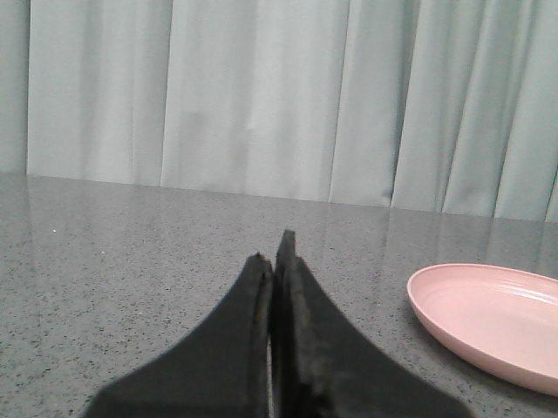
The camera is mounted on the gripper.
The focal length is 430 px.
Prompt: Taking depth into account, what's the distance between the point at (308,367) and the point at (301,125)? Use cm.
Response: 70.2 cm

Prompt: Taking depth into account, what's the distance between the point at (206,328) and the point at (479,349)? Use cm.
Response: 26.8 cm

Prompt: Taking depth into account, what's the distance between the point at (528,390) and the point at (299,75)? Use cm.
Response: 57.1 cm

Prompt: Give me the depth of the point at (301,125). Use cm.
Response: 75.5 cm

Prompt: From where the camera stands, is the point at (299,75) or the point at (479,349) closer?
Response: The point at (479,349)

